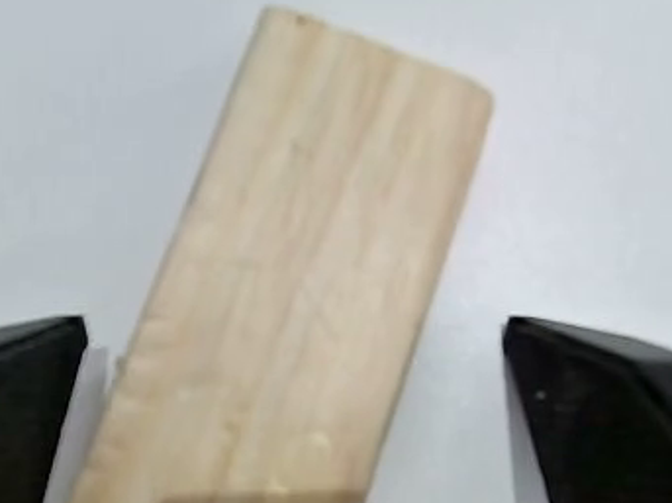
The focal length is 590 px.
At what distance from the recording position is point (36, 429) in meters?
0.081

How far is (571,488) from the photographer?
8.2 centimetres

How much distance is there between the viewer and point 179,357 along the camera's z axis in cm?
7.9

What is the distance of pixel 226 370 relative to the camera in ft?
0.260

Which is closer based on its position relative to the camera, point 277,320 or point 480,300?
point 277,320

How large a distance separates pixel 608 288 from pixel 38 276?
0.102 meters

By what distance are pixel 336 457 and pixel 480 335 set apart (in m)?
0.039

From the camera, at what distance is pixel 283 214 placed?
3.44 inches

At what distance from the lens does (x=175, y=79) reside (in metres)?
0.119

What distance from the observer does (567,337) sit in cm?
8.9

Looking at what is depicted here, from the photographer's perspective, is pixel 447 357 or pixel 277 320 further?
pixel 447 357

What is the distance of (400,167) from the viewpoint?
3.56 inches

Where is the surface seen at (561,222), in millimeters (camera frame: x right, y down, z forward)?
(40, -5, 112)

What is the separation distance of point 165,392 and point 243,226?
0.026 meters

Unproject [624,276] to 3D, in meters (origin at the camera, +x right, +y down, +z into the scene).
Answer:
(0.050, 0.005, 0.109)

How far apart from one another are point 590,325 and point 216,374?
66 mm

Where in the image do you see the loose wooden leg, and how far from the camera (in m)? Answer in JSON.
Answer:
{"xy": [296, 269], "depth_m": 0.085}

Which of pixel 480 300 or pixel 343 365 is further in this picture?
pixel 480 300
